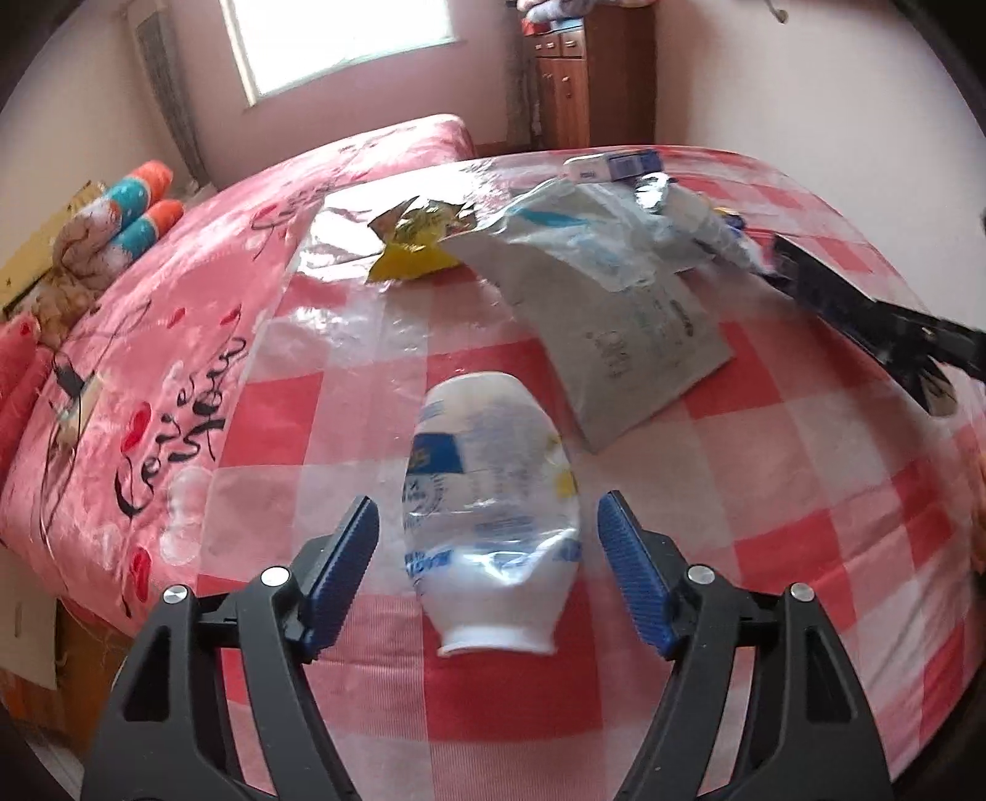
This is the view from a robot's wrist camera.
Would swinging the camera right bring the red-and-white checked cover at <769, 494> closer to the middle of the image? -> yes
Starting a slow downward pan at the top of the picture, which would a viewer see before the other: the yellow snack wrapper or the white pouch? -> the yellow snack wrapper
